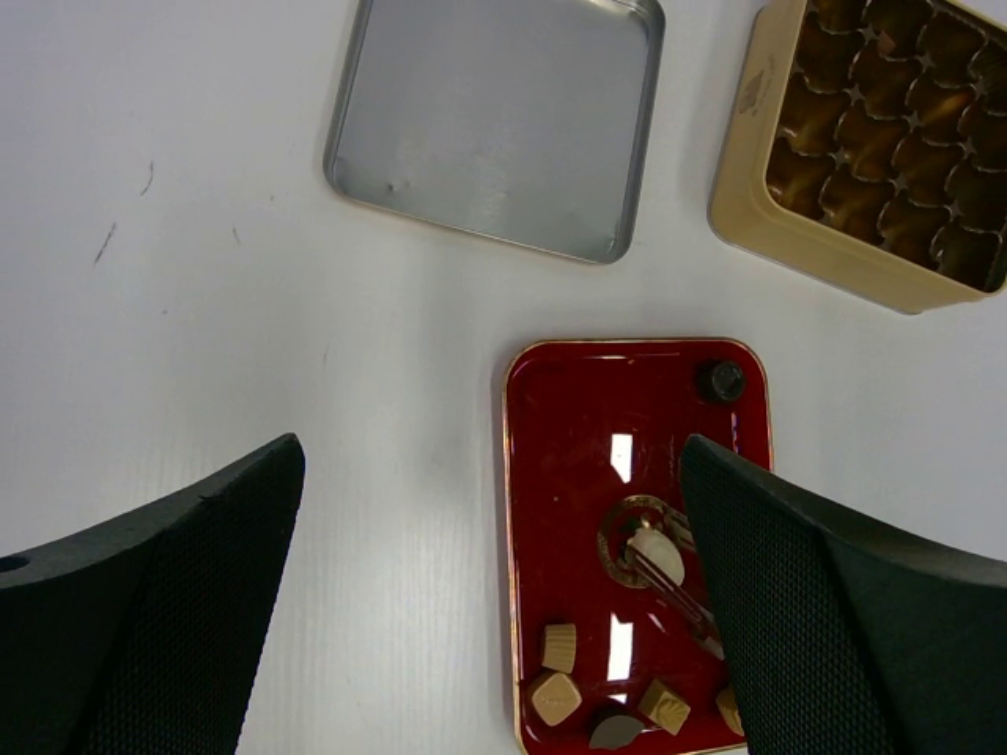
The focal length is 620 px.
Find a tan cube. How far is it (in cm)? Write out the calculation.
Position in the image: (663, 707)
Edges: (646, 694), (684, 721)
Apparent size = √((684 - 646)² + (721 - 694)²) = 47 px
True size ≈ 2.5 cm
Distance = focal length × true size / apparent size = 620 × 2.5 / 47 = 33.0 cm
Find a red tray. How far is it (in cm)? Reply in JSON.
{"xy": [600, 412], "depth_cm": 37.0}
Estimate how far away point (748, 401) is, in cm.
38.4
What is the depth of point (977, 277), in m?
0.379
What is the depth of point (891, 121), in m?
0.377
